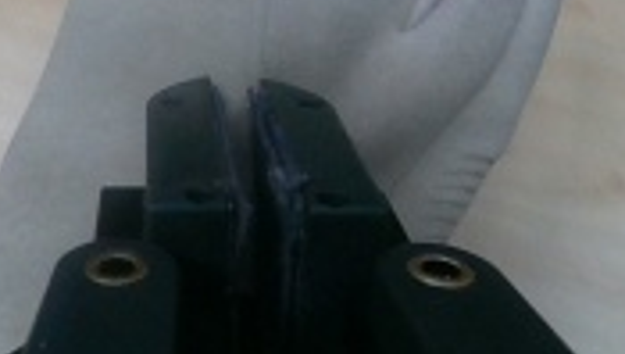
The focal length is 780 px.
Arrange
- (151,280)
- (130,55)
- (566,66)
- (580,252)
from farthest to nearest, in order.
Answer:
(566,66) > (580,252) > (130,55) > (151,280)

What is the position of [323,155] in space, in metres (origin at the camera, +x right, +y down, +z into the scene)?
(0.001, -0.002, 0.085)

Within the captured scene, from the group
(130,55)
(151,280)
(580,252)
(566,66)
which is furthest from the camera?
(566,66)

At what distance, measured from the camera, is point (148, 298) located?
0.218ft

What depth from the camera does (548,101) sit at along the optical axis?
241 mm

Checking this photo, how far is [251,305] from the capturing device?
0.086 m

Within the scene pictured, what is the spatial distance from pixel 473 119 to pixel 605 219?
106 millimetres

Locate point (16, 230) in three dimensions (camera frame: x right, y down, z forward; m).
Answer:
(-0.047, 0.009, 0.118)

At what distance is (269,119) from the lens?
0.307 ft

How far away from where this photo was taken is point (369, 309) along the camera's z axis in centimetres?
7.6

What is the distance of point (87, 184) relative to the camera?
0.387ft

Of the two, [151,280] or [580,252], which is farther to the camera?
[580,252]

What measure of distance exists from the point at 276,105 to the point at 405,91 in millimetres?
35

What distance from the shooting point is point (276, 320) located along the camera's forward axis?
8.1 centimetres

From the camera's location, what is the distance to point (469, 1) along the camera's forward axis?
12.9cm

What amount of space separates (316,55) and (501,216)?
116 mm

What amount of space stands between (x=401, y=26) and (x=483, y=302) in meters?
0.065

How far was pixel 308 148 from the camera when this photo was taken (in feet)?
0.284

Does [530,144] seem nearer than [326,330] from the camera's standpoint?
No

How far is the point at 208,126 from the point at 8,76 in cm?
16.4

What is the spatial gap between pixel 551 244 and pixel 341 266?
0.501 ft

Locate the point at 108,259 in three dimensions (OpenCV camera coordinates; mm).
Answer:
(-19, 8, 71)

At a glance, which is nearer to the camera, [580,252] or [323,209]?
[323,209]
